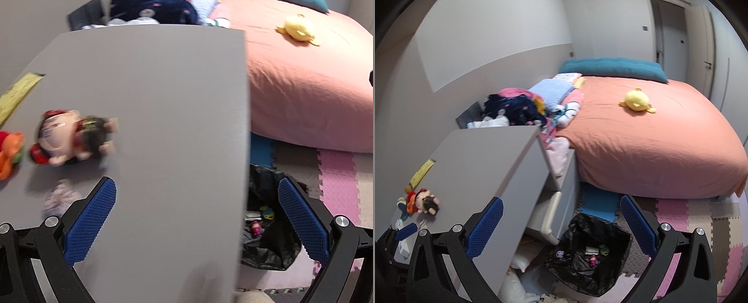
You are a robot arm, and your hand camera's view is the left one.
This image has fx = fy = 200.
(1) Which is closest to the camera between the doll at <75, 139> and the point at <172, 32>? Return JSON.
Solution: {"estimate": "doll at <75, 139>"}
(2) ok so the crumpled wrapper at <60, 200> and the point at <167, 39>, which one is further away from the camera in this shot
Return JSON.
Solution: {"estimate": "point at <167, 39>"}
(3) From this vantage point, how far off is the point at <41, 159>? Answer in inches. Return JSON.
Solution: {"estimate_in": 6.4}
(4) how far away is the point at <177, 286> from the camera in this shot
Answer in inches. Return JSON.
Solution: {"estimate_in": 5.4}
